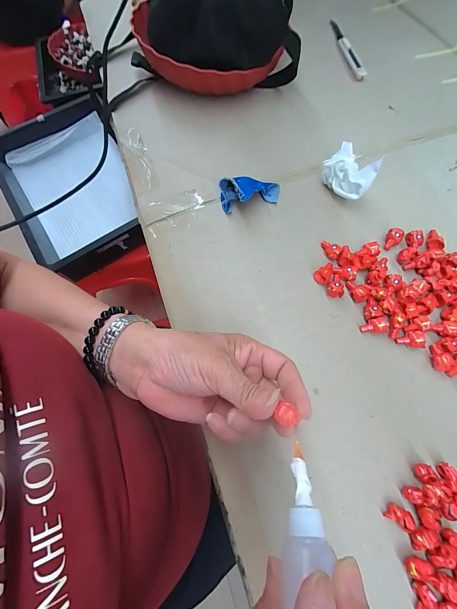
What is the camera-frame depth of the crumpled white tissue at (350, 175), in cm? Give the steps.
Edge pixels: (351, 142), (328, 188)
Real size parallel to the image plane ≈ 6.1 cm
Apparent size = √((351 - 328)² + (188 - 142)²) = 51 px
Focal length ≈ 270 px
Depth = focal length · real size / apparent size = 270 · 6.1 / 51 = 32.3 cm
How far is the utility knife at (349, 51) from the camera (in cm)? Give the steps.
Edge pixels: (330, 19), (363, 80)
Real size parallel to the image plane ≈ 11.8 cm
Apparent size = √((363 - 330)² + (80 - 19)²) = 69 px
Depth = focal length · real size / apparent size = 270 · 11.8 / 69 = 46.2 cm
